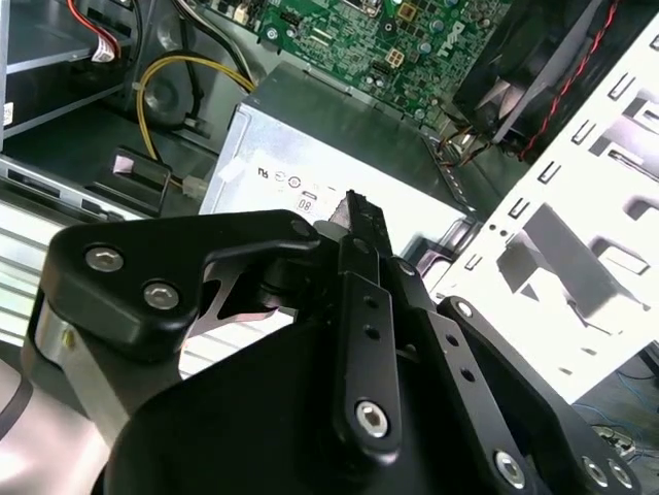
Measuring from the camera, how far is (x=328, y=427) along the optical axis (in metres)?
0.062

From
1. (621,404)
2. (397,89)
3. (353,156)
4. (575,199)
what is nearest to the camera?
(353,156)

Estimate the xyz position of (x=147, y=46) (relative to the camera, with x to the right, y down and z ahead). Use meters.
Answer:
(-0.143, -0.156, 0.320)

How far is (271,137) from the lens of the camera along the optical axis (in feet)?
0.673

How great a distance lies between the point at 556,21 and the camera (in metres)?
0.199

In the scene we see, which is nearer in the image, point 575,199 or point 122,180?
point 122,180

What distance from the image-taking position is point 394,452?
0.201ft

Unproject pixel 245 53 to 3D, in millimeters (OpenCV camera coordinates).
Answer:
(-66, -152, 322)

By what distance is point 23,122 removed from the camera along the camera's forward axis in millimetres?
228

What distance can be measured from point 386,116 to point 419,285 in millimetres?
253

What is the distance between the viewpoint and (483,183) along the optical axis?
263mm

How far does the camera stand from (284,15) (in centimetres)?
29.9

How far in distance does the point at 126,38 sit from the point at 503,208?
30.0cm

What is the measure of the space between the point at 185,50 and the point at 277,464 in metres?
0.306

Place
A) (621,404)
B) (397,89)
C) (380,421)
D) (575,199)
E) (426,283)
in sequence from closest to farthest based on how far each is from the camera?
(380,421)
(426,283)
(397,89)
(575,199)
(621,404)

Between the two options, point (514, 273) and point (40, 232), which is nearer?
point (40, 232)

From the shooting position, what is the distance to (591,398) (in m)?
1.703

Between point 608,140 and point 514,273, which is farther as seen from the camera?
point 514,273

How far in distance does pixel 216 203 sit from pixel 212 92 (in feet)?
0.522

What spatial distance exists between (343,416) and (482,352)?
58 millimetres

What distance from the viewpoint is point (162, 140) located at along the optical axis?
345mm

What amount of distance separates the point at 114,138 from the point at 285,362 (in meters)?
0.287

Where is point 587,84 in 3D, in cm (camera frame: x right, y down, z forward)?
(11.4, -7.1, 17.8)
